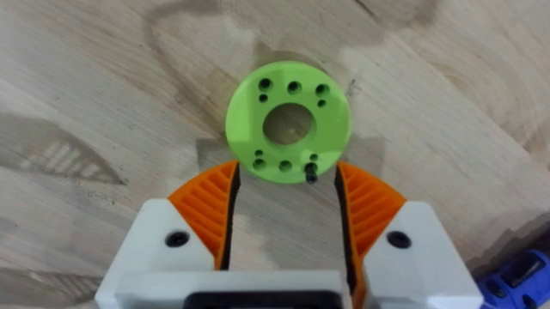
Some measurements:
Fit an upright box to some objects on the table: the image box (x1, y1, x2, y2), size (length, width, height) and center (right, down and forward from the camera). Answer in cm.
1. green round disc: [226, 61, 351, 184]; [8.5, 8.4, 1.9]; [0.9, -2.3, 22.4] cm

